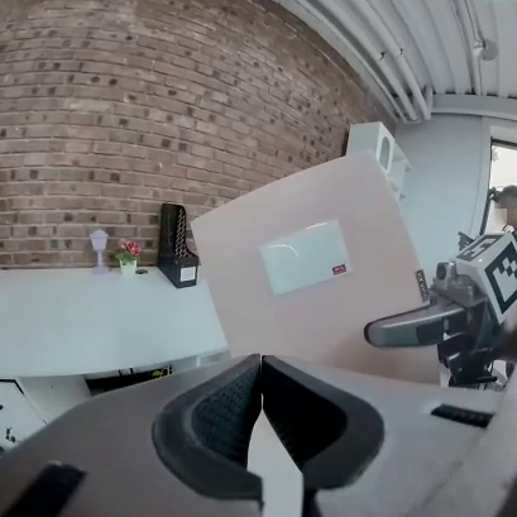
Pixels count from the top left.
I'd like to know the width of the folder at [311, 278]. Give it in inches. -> 2.2 inches or so.
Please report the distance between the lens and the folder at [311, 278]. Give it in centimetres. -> I'd say 19.3 centimetres.
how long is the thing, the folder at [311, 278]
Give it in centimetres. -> Estimated 8.6 centimetres.
